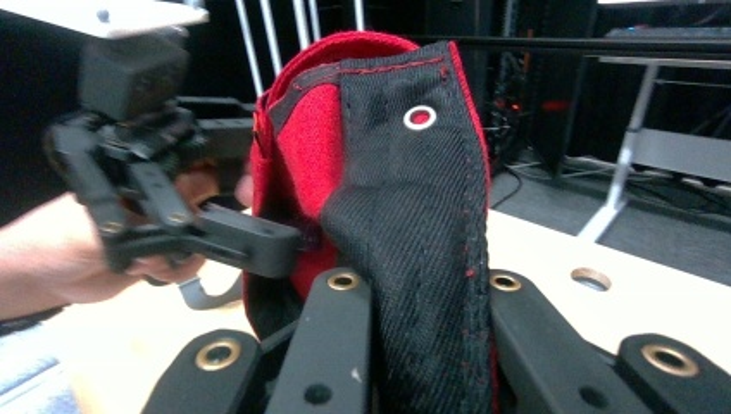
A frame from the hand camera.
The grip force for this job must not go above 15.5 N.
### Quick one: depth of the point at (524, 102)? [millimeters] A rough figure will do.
Looks like 1996 mm.

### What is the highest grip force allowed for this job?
15.5 N

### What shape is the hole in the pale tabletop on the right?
The hole is round.

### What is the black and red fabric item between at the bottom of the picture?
Two black gripper fingers

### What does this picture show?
A black and red fabric item is held up between black gripper fingers over a pale tabletop, with a person's hand holding another black gripper on the left.

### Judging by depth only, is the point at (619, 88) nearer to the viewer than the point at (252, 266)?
no

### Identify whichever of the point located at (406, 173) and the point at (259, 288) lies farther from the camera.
That's the point at (259, 288).

